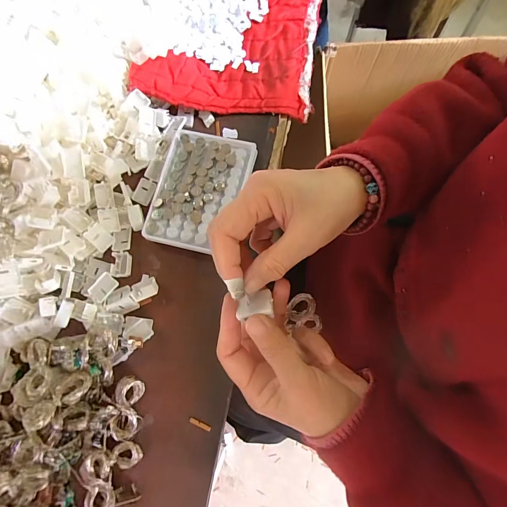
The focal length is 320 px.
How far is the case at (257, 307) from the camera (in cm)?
23.4
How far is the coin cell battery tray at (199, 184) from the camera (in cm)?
35.4
